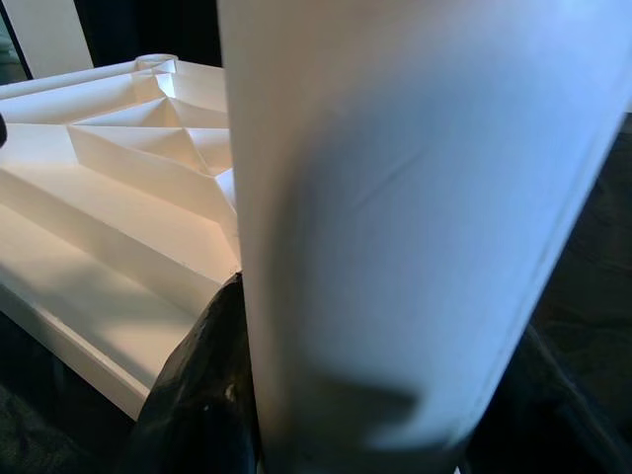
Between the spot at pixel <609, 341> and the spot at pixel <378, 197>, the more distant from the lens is the spot at pixel <609, 341>.
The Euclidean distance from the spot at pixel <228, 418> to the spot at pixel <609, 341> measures 201 mm.
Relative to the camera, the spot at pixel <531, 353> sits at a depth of 60 mm.
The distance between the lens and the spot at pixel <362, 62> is 42 mm.
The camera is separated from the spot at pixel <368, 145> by 46 mm.
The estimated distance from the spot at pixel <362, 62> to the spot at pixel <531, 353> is 49 mm.
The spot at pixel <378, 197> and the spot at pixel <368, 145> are 6 mm apart.
